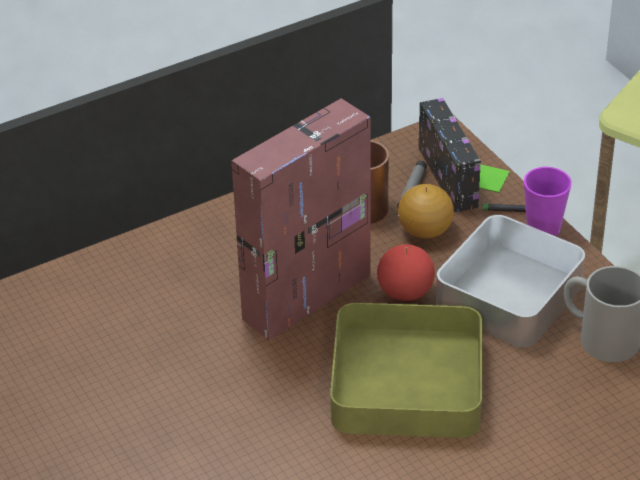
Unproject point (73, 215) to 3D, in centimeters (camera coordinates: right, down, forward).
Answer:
(-39.6, -3.9, 281.4)

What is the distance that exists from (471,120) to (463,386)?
1973 mm

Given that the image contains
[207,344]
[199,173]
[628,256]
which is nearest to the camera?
[207,344]

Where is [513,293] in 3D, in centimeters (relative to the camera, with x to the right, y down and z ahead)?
(27.7, 7.7, 250.6)

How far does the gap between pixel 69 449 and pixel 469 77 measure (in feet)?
7.620

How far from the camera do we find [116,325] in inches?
97.50

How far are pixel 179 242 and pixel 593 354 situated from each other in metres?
0.637

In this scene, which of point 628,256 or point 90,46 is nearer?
point 628,256

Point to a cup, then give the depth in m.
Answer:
(546, 198), 2.531 m

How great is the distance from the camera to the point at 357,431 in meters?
2.310

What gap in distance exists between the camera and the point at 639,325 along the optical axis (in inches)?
93.59

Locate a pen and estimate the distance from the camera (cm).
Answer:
(504,207), 264.0 cm

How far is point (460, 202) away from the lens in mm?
2636

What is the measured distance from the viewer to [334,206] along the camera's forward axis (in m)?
2.398

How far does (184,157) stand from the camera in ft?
9.401

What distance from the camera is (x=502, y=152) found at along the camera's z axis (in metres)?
4.177

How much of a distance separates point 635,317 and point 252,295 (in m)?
0.522

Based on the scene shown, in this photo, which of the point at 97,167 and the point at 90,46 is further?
the point at 90,46

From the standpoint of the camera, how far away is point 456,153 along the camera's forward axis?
260.7 centimetres
